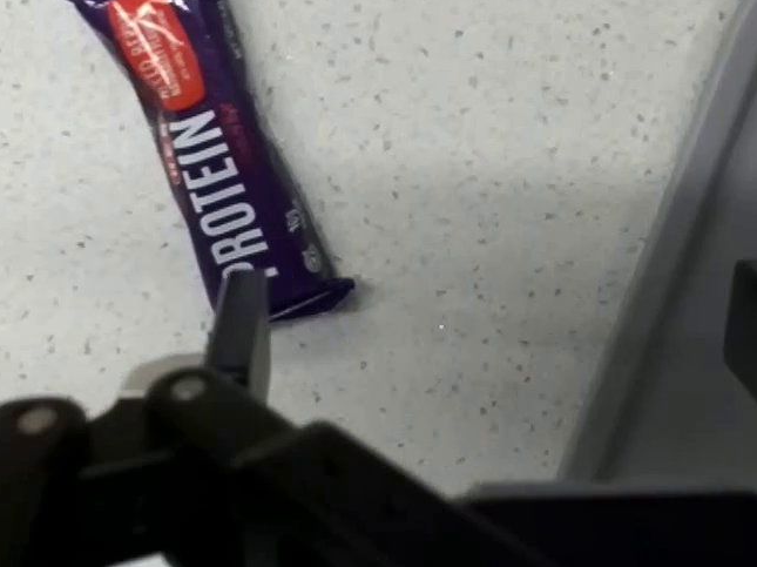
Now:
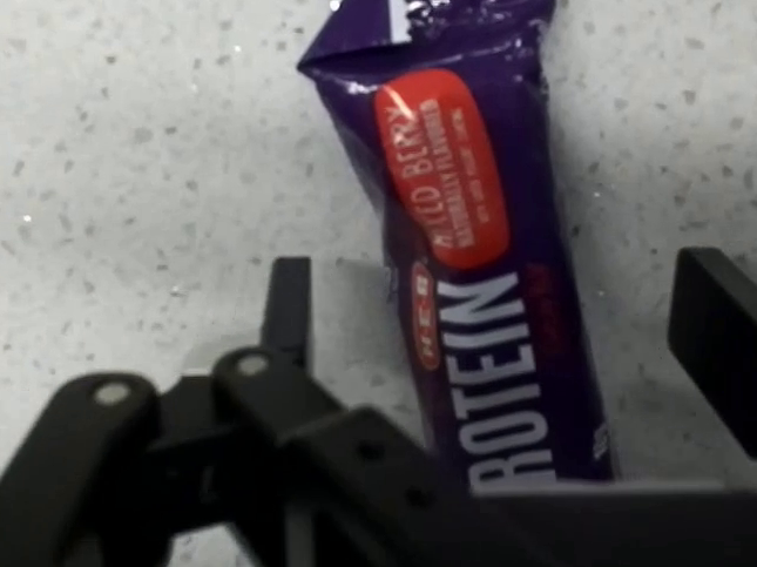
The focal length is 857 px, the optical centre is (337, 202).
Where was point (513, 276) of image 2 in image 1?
[211, 112]
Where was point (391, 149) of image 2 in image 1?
[122, 39]
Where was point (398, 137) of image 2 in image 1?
[125, 31]
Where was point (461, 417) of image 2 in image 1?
[199, 211]
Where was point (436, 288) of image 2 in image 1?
[169, 128]
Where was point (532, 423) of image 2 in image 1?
[244, 211]
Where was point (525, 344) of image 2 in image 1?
[227, 157]
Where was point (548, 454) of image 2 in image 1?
[259, 231]
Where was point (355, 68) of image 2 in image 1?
out of view
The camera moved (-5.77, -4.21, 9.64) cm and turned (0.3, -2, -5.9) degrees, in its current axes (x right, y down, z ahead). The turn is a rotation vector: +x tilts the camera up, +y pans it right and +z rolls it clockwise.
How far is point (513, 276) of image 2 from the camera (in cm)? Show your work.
In image 1: (211, 112)
Lens distortion: small
Without the rotation = (211, 112) rotated by (-0.3, 2, 5.9) degrees = (251, 106)
Parallax in x = 251 − 513 = -262 px
Pixels from centre = 251 − 337 = -86 px
Depth = (focal length × move right − pixels from centre × move ahead) ÷ parallax = (857 × (-5.77) − (-86) × 9.64) ÷ (-262) = (-4944.89 − (-829.04)) ÷ (-262) = -4115.85 ÷ (-262) = 15.7 cm
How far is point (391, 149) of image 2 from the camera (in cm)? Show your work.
In image 1: (122, 39)
Lens distortion: small
Without the rotation = (122, 39) rotated by (-0.3, 2, 5.9) degrees = (171, 25)
Parallax in x = 171 − 391 = -220 px
Pixels from centre = 171 − 337 = -166 px
Depth = (focal length × move right − pixels from centre × move ahead) ÷ parallax = (857 × (-5.77) − (-166) × 9.64) ÷ (-220) = (-4944.89 − (-1600.24)) ÷ (-220) = -3344.65 ÷ (-220) = 15.2 cm
